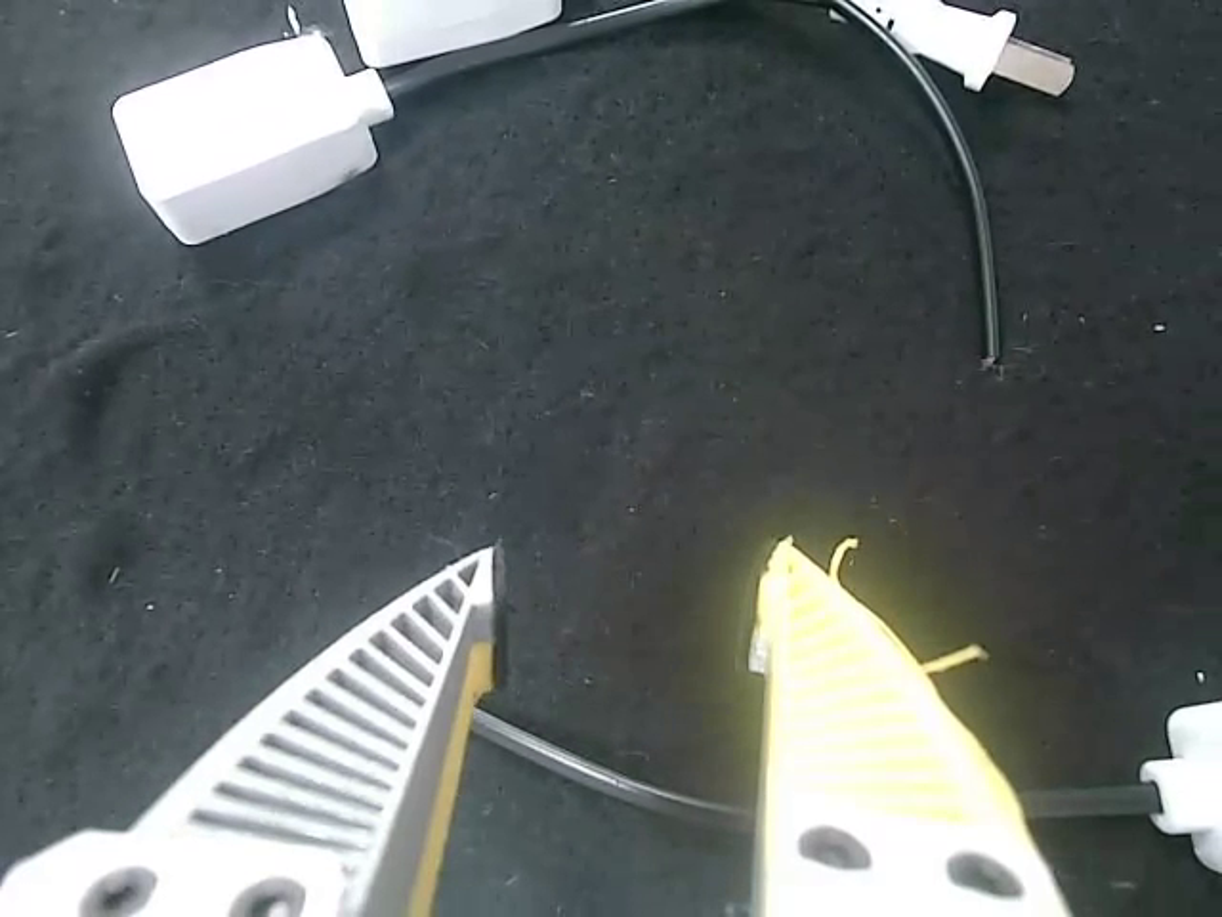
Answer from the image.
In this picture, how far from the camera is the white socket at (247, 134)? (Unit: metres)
0.182 metres

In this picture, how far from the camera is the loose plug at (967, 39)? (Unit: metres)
0.183 metres

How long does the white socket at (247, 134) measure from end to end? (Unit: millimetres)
56 millimetres

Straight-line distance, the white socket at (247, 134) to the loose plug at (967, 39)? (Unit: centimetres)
15.2 centimetres

